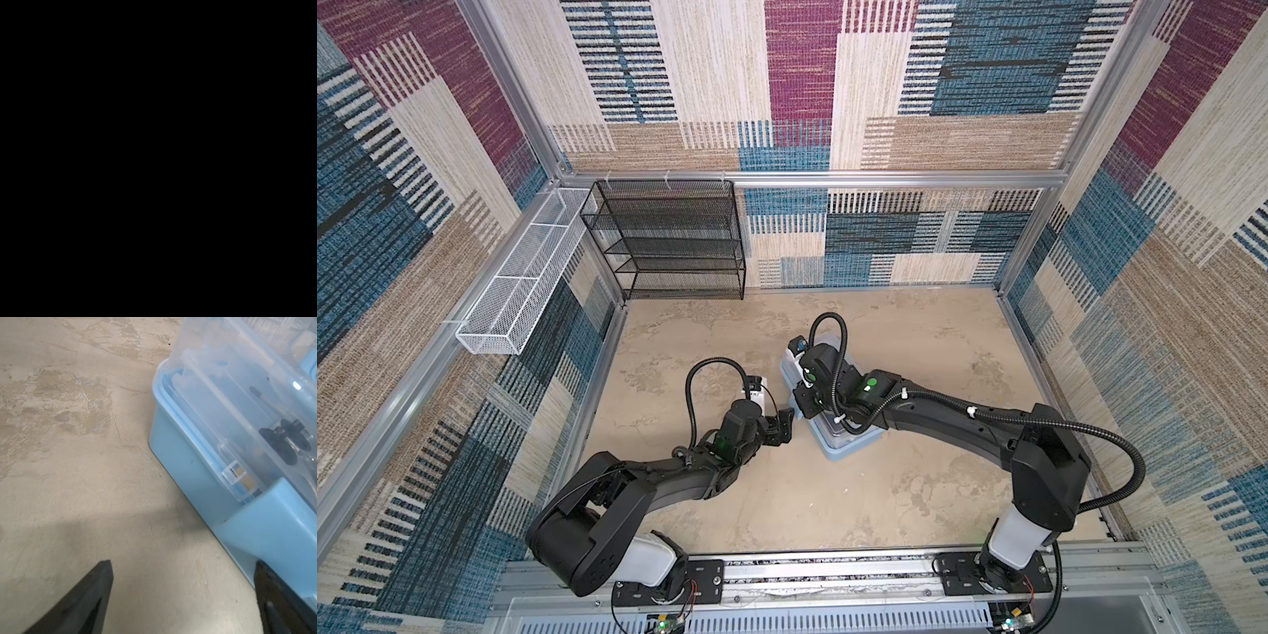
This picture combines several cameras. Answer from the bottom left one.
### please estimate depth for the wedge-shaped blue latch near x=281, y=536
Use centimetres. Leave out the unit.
7.9

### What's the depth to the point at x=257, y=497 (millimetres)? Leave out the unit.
84

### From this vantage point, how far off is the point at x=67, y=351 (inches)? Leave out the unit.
9.0

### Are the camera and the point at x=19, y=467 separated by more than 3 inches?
Yes

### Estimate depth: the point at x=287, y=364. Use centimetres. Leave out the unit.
8.5

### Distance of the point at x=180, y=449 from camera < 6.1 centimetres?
No

